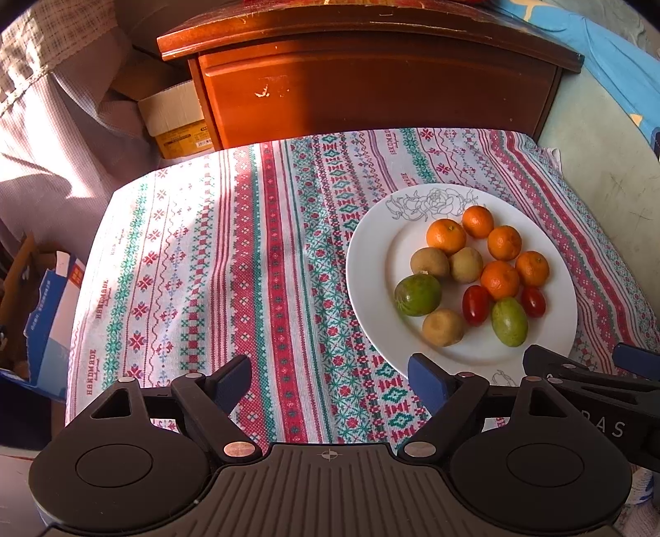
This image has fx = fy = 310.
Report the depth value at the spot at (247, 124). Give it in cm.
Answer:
31.3 centimetres.
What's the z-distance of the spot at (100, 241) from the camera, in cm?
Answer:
27.5 centimetres.
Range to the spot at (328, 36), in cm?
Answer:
23.0 centimetres.
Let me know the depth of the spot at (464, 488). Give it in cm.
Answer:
4.6 centimetres.
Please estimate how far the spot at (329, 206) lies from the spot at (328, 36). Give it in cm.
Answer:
17.8 centimetres.
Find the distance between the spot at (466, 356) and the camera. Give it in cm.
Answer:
20.0 centimetres.
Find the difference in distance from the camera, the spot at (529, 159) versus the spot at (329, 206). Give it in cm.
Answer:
4.7 centimetres.
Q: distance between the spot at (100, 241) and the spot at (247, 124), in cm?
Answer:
21.7 centimetres.
